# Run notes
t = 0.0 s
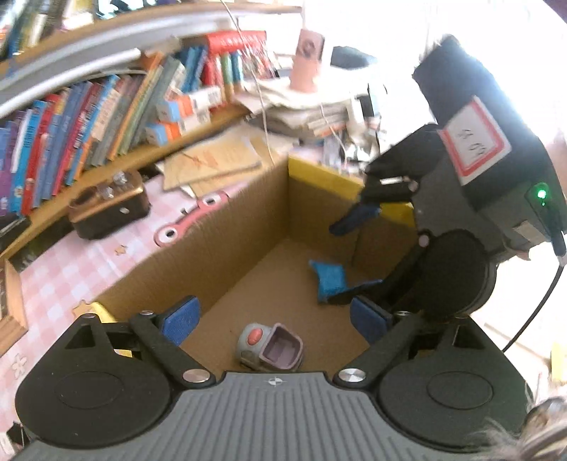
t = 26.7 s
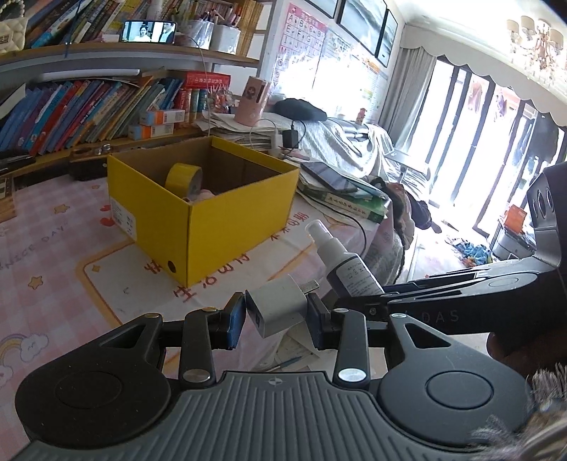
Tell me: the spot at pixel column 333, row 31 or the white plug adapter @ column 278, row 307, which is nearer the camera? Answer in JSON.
{"result": "white plug adapter @ column 278, row 307"}

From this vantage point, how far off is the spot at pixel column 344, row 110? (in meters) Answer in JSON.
{"result_m": 2.288}

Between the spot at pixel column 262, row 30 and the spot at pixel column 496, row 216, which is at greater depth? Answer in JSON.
{"result": "spot at pixel column 496, row 216"}

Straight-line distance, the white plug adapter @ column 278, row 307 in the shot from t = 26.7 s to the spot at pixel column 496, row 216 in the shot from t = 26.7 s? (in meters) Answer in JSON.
{"result_m": 4.248}

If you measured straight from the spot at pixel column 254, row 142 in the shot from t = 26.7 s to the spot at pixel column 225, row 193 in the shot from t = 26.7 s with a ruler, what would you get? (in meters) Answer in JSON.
{"result_m": 0.554}

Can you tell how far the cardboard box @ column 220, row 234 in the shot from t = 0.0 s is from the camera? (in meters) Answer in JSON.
{"result_m": 0.237}

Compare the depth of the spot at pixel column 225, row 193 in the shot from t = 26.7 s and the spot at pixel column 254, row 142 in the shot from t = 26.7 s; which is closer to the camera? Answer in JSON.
{"result": "spot at pixel column 225, row 193 in the shot from t = 26.7 s"}

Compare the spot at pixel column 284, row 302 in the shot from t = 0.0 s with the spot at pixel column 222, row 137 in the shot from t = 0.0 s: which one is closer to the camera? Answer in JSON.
{"result": "spot at pixel column 284, row 302 in the shot from t = 0.0 s"}

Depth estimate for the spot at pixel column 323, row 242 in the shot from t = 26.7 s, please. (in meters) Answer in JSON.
{"result_m": 0.223}

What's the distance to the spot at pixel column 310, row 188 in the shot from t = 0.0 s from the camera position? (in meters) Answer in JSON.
{"result_m": 0.283}

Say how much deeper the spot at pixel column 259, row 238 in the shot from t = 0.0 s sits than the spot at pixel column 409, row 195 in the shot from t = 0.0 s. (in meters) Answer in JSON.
{"result_m": 0.137}

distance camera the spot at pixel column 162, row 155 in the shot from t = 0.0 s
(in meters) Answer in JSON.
{"result_m": 0.511}

